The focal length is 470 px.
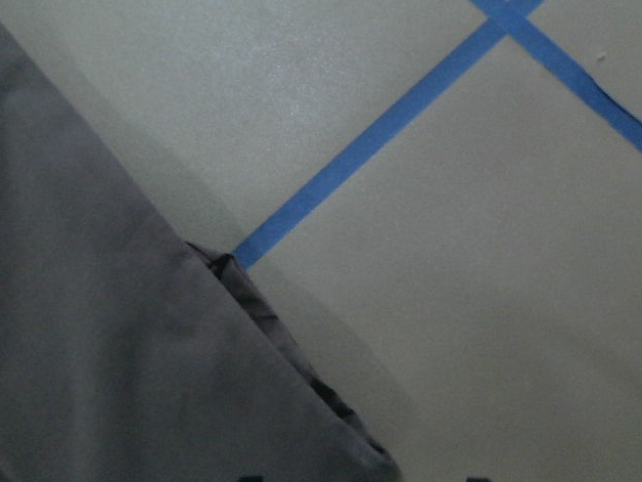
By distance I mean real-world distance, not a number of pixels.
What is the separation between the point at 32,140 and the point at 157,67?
0.213 feet

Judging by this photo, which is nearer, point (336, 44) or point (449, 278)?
point (449, 278)

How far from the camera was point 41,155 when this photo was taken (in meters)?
0.209

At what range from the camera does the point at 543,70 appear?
18.8 cm

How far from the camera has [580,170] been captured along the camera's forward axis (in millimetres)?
180

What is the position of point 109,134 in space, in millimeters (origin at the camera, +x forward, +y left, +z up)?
(208, 93, 47)

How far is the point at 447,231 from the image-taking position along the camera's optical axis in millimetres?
182

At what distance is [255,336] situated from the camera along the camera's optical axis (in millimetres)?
184

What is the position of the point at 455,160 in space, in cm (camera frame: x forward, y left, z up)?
(18.6, -5.3, 3.2)

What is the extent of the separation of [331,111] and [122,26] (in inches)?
4.22

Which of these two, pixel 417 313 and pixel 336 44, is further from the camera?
pixel 336 44

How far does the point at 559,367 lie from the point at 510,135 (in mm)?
89

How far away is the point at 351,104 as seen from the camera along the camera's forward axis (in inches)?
7.70

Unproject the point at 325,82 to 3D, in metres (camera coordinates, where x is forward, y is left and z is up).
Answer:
(0.199, -0.002, 0.067)

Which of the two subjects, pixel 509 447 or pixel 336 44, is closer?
pixel 509 447

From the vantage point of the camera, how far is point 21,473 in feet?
0.611

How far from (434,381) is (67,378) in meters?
0.144

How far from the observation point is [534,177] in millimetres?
181

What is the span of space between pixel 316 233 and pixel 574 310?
10.0 cm

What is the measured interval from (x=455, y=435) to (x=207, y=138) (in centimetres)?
15.3

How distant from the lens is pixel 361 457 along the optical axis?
17.4cm
